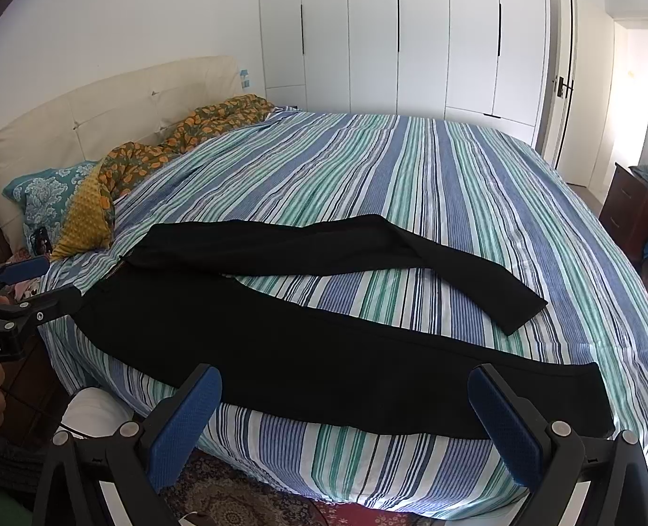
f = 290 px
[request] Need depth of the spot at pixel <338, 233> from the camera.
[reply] It's about 22.2 inches away.
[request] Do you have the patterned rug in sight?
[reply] Yep
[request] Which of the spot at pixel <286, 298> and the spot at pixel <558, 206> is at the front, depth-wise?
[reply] Closer: the spot at pixel <286, 298>
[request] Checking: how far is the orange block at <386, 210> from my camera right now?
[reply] I can't find the orange block in this picture.
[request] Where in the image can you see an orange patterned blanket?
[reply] <160, 161>
